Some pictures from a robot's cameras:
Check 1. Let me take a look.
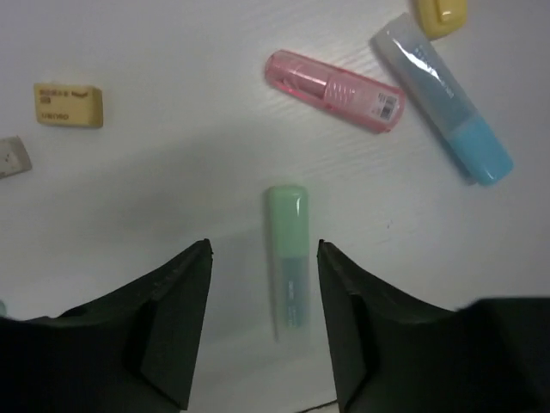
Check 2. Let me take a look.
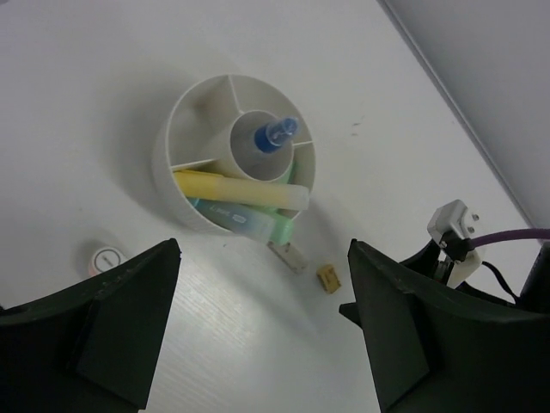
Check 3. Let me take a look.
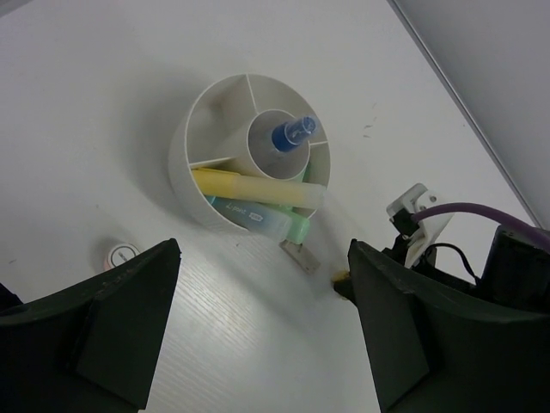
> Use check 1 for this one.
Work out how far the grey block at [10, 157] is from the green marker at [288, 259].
about 7.0 inches
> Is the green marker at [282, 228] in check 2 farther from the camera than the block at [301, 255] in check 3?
no
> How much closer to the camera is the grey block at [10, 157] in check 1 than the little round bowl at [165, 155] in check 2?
2.5 inches
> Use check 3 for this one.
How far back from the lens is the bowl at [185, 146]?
about 10.2 inches
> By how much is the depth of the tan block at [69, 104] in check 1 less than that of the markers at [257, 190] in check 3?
3.1 inches
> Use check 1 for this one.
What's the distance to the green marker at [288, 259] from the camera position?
about 8.5 inches
